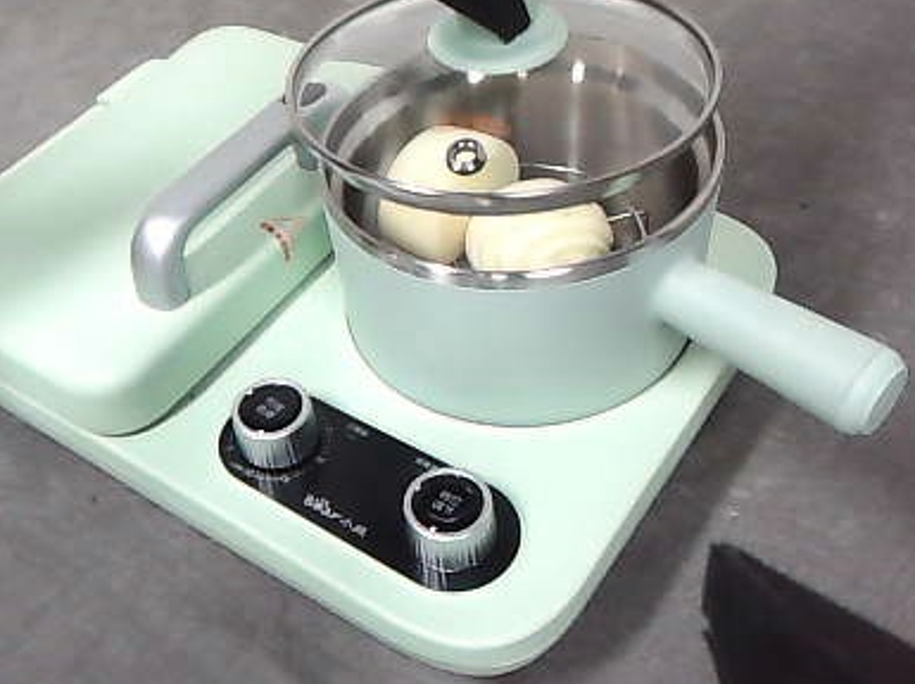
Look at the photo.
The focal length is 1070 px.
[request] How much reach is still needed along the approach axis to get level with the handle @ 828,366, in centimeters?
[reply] 22 cm
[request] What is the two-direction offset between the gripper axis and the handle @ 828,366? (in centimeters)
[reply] Right: 17 cm and down: 7 cm
